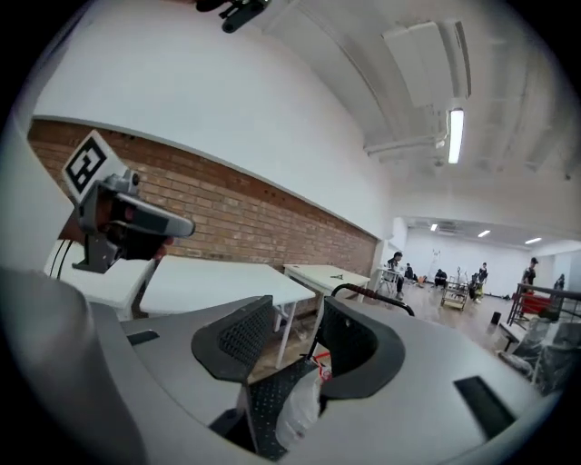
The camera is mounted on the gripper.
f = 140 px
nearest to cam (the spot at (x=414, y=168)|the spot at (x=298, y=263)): The spot at (x=298, y=263).
